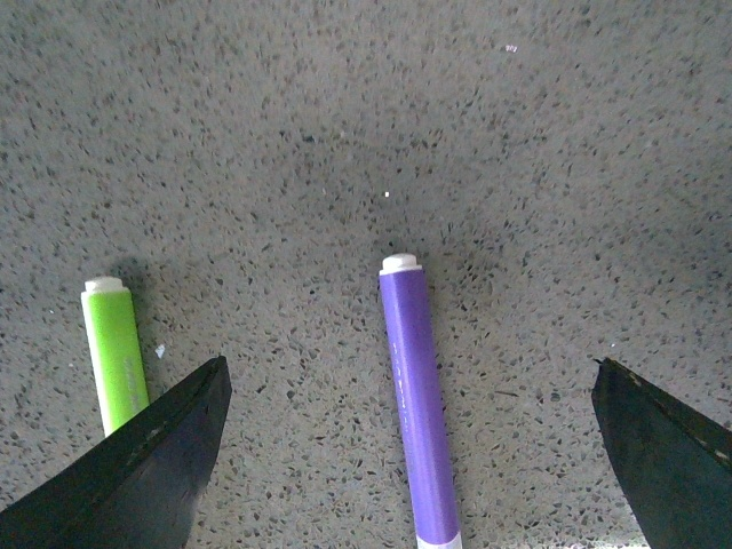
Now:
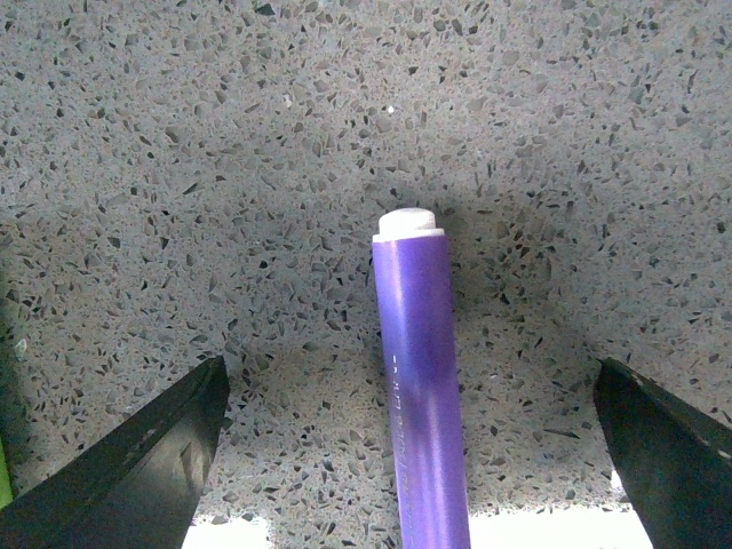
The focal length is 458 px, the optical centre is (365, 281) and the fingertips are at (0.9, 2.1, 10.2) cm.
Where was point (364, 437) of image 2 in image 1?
[379, 400]
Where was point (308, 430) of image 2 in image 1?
[343, 397]
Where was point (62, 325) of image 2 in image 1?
[186, 335]
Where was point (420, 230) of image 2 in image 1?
[407, 266]
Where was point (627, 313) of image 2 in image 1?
[542, 314]
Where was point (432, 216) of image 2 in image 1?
[414, 258]
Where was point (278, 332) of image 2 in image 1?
[322, 334]
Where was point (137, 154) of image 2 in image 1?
[233, 228]
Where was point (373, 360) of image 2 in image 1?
[382, 350]
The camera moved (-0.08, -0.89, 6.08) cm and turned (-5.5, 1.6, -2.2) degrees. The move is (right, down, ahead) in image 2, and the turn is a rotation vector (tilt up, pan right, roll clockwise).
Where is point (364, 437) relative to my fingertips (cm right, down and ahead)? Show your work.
In image 1: (379, 400)
Lens distortion: small
With the camera's turn undone = (379, 400) rotated by (5.5, -1.6, 2.2) degrees = (362, 354)
Parallax in y = 354 - 437 = -83 px
Pixels from centre = 354 - 281 = 73 px
Depth = (focal length * move down - pixels from centre * move ahead) / parallax = (458 * (-0.89) - 73 * 6.08) / (-83) = (-407.62 - 443.84) / (-83) = -851.46 / (-83) = 10.3 cm
Right of the camera = (x - centre x) * depth / focal length = (364 - 365) * 10.3 / 458 = 0.0 cm
Down from the camera = (y - centre y) * depth / focal length = (437 - 281) * 10.3 / 458 = 3.5 cm
Offset = (right, down, depth) - fingertips = (0.0, 3.5, 10.3) - (0.9, 2.1, 10.2) = (-0.9, 1.4, 0.1) cm
If I closed now, would that point be between the fingertips? maybe
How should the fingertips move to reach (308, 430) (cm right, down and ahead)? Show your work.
In image 1: (343, 397)
Lens distortion: small
With the camera's turn undone = (343, 397) rotated by (5.5, -1.6, 2.2) degrees = (327, 350)
Parallax in y = 350 - 430 = -80 px
Pixels from centre = 350 - 281 = 69 px
Depth = (focal length * move down - pixels from centre * move ahead) / parallax = (458 * (-0.89) - 69 * 6.08) / (-80) = (-407.62 - 419.52) / (-80) = -827.14 / (-80) = 10.3 cm
Right of the camera = (x - centre x) * depth / focal length = (308 - 365) * 10.3 / 458 = -1.3 cm
Down from the camera = (y - centre y) * depth / focal length = (430 - 281) * 10.3 / 458 = 3.4 cm
Offset = (right, down, depth) - fingertips = (-1.3, 3.4, 10.3) - (0.9, 2.1, 10.2) = (-2.2, 1.3, 0.1) cm
If I closed now, would that point be between the fingertips? maybe
